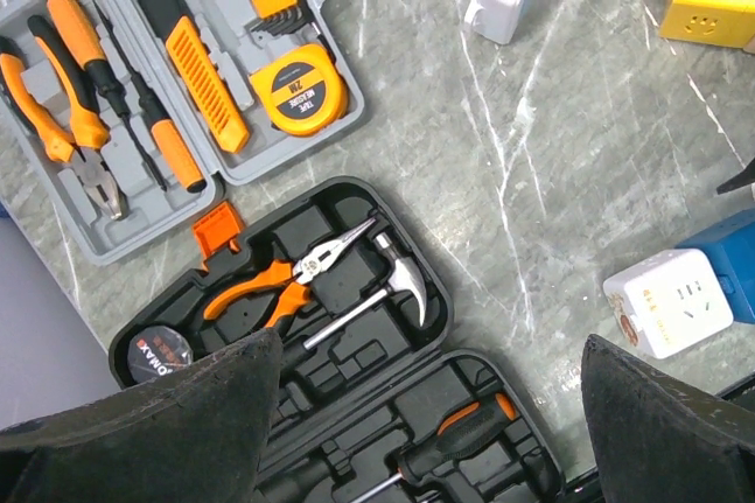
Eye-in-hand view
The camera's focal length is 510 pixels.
1. Which way, up or down in the image, would the white plug block at <664, 294> have to slide to end up at the yellow cube at <735, 26>?
up
2. If we moved the white plug block at <664, 294> instead of the camera, which way sideways would it need to go to be horizontally centred in the photo?
left
3. Does the yellow cube at <735, 26> need to be pushed right or left to be horizontally centred in the photo?
left
